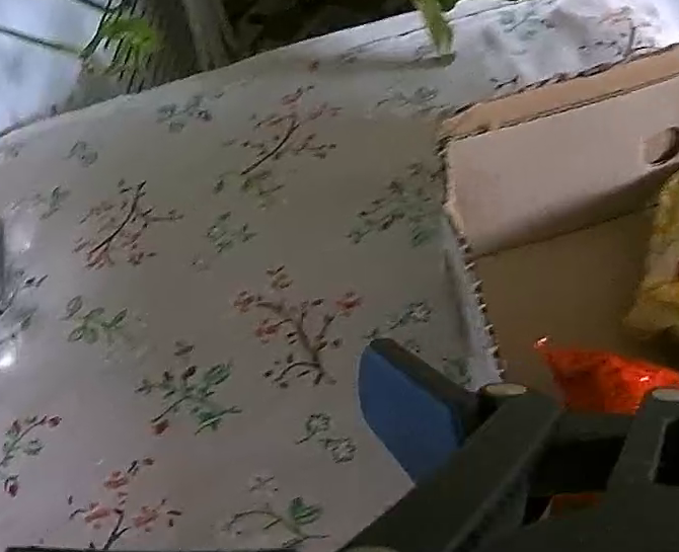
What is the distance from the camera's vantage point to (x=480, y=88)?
0.371 metres

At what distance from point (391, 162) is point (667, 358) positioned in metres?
0.159

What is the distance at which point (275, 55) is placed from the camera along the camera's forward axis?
405mm

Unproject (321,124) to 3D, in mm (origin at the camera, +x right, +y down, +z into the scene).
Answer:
(-8, -75, 373)

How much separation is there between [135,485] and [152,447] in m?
0.017

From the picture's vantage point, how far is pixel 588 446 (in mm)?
92

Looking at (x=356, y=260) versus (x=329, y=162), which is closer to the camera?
(x=356, y=260)

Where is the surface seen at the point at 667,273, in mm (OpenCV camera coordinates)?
(113, 3, 242)

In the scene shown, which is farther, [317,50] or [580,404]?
[317,50]

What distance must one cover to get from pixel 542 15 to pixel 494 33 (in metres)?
0.033

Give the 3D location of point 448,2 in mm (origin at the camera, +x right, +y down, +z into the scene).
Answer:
(55, -124, 334)

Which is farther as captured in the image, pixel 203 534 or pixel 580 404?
pixel 203 534

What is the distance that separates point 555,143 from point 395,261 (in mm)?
93

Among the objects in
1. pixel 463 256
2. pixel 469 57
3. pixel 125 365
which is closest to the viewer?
pixel 463 256

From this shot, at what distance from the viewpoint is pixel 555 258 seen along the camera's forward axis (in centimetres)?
29.0

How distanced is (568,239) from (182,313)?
0.162m

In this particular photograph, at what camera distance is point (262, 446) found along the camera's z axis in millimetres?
278

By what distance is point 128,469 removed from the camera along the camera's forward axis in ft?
0.908

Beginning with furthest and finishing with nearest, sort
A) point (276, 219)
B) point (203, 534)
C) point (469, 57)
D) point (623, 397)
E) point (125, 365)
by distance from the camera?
point (469, 57)
point (276, 219)
point (125, 365)
point (203, 534)
point (623, 397)

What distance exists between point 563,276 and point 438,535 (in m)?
0.232

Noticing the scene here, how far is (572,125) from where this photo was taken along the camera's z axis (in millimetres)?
246

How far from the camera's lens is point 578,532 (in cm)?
6.7

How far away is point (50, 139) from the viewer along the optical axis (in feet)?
1.299
